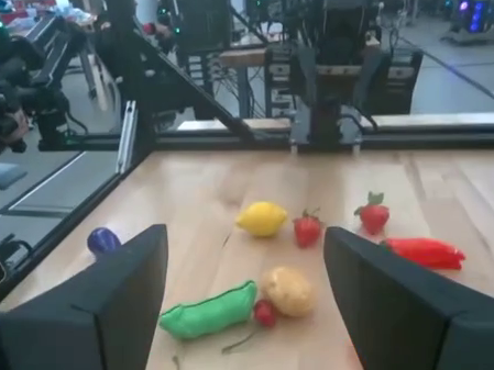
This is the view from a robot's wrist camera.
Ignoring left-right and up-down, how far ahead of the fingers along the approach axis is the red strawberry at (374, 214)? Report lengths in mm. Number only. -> 292
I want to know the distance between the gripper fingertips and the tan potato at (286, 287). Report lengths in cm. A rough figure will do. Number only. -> 23
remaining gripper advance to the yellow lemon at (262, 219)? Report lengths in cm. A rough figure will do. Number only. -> 30
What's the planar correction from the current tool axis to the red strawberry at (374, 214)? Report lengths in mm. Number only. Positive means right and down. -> 182, 122
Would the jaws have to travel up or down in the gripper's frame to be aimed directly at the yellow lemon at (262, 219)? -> down
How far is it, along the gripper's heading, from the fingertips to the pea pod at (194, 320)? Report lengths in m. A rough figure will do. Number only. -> 0.16
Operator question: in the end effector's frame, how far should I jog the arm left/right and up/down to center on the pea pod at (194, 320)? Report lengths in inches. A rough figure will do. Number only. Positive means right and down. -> -1, 6
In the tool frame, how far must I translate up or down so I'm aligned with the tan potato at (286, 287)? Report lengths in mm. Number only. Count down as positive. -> 141
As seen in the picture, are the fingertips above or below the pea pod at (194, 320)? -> Above.
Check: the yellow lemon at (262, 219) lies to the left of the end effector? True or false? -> False.
